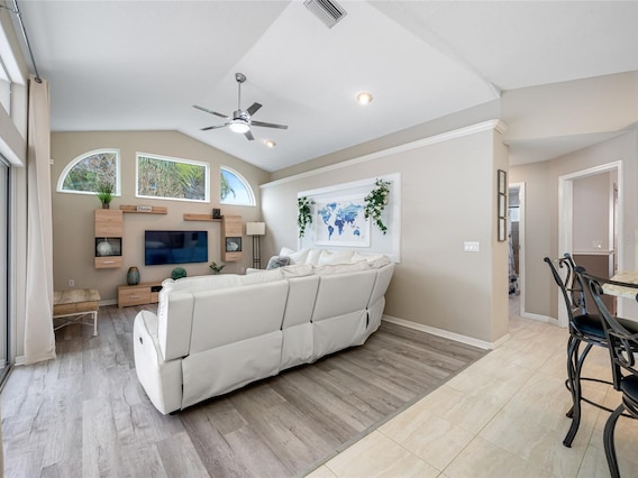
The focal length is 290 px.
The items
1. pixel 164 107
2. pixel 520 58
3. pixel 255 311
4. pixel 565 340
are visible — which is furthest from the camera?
pixel 164 107

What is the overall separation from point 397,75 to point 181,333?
3.46 meters

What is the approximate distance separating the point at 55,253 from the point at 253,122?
4283 mm

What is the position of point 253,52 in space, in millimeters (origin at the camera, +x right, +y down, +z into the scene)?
(-783, -2198, 3409)

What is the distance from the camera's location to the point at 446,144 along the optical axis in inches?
150

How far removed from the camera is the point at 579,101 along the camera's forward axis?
10.9 feet

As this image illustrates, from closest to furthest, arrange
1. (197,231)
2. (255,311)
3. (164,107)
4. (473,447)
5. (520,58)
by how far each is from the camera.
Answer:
(473,447), (255,311), (520,58), (164,107), (197,231)

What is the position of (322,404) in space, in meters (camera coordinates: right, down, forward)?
(0.02, 1.28, 2.26)

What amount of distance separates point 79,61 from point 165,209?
10.8 ft

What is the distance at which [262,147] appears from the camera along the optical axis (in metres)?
6.19

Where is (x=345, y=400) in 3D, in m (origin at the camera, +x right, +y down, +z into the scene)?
(0.20, 1.28, 2.33)

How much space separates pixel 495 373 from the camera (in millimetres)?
2838

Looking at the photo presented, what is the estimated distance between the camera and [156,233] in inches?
229

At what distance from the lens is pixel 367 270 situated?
3230 millimetres

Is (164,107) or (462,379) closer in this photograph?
(462,379)

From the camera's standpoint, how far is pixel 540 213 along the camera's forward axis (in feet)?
14.9

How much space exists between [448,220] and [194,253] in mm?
5089

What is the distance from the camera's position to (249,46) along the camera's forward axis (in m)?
3.30

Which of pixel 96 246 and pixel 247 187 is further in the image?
pixel 247 187

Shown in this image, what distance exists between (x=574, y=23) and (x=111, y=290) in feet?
23.6

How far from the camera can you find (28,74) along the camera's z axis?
2811 mm

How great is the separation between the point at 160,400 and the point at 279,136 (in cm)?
469

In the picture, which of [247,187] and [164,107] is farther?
[247,187]
